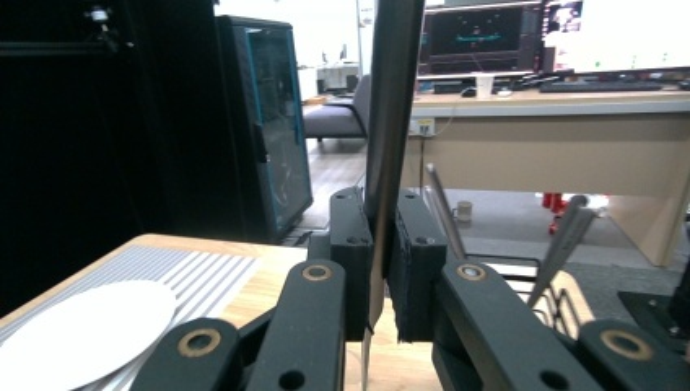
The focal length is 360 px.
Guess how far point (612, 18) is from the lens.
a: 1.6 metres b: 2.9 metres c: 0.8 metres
a
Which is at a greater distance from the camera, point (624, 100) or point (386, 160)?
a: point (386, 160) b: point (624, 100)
b
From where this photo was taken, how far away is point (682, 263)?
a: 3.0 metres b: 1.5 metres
b
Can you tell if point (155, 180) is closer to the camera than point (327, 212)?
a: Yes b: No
a
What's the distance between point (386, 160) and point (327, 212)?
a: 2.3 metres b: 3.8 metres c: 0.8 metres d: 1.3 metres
a
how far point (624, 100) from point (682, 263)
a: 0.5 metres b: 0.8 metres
b
